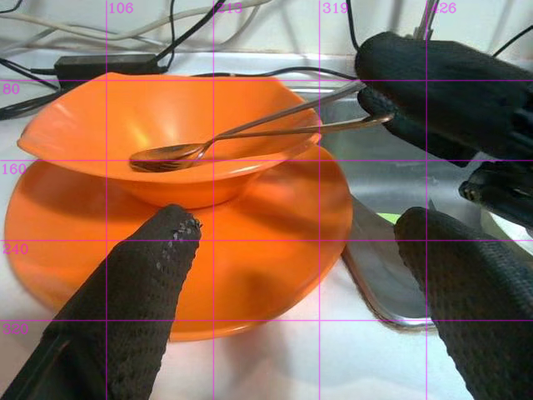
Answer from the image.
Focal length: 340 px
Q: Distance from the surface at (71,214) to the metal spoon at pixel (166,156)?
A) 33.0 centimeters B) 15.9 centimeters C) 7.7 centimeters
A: C
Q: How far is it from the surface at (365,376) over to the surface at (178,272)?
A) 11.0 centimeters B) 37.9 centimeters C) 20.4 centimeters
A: A
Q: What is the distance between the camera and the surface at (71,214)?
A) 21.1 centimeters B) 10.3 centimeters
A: A
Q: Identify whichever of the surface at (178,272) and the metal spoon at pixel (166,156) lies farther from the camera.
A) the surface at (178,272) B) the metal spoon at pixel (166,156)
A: B
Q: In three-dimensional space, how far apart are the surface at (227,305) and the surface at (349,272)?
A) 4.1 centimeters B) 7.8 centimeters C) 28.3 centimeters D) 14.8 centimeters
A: B
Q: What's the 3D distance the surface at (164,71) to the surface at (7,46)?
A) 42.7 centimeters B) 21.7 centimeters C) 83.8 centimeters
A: B
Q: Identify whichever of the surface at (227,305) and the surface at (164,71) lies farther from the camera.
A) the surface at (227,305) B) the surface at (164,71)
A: B
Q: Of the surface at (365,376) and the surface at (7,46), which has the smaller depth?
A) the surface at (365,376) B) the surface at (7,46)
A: A
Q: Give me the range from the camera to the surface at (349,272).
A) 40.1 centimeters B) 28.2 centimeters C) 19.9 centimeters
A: C
